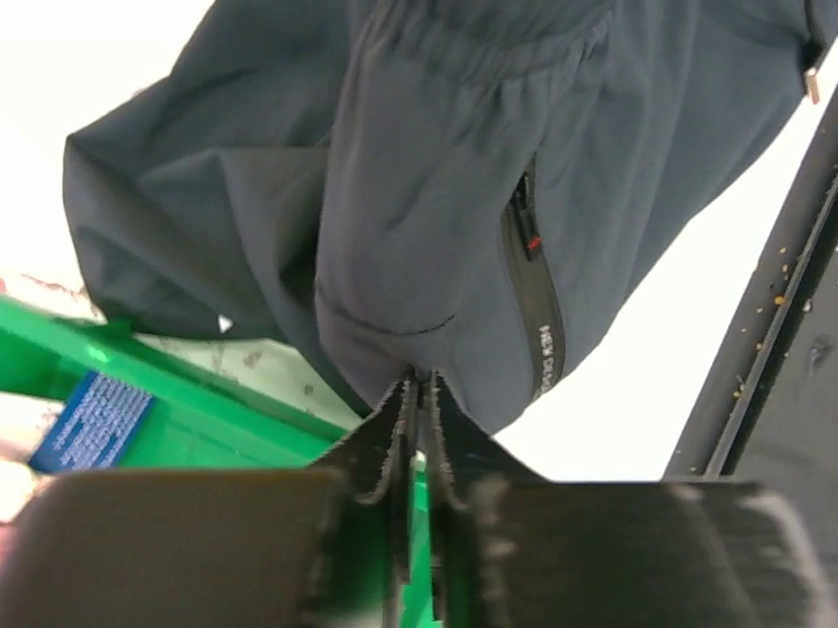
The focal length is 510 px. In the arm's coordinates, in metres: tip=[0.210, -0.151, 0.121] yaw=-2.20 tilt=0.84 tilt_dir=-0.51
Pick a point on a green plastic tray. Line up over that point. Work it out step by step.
Green plastic tray: pixel (36, 359)
Spot straight below the gripper: (451, 343)
Gap right in the image ≈ -0.207 m
Gap up in the image ≈ -0.007 m
Image right, in the arm's axes = (cos(yaw), sin(yaw)) = (cos(-2.20), sin(-2.20)) = (-0.589, -0.808)
Image up, in the arm's axes = (-sin(yaw), cos(yaw)) = (0.808, -0.589)
Move = gap right × image right + gap up × image up = -0.207 × (-0.589, -0.808) + (-0.007) × (0.808, -0.589) = (0.116, 0.171) m
Target = tip + move = (0.210, -0.151) + (0.116, 0.171) = (0.326, 0.020) m
Length of the move = √(0.116² + 0.171²) = 0.207 m
Already lined up (within 0.02 m)? 0.207 ≥ 0.02, so no
